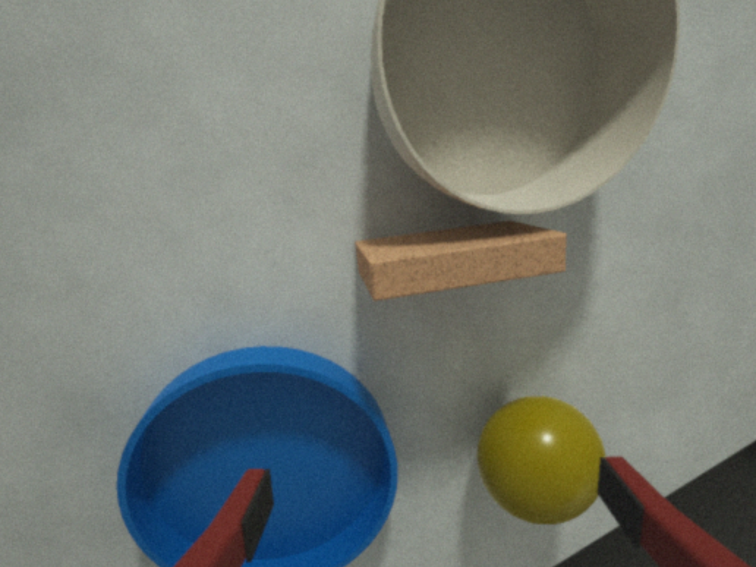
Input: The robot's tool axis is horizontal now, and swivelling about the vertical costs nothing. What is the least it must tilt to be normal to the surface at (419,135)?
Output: 90 degrees
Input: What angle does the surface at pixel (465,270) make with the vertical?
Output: 90 degrees
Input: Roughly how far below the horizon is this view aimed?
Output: 75 degrees
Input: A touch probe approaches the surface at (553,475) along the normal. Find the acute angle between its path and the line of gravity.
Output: 25 degrees
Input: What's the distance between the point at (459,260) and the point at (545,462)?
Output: 3.6 inches
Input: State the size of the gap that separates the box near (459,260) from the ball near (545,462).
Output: 2.5 inches
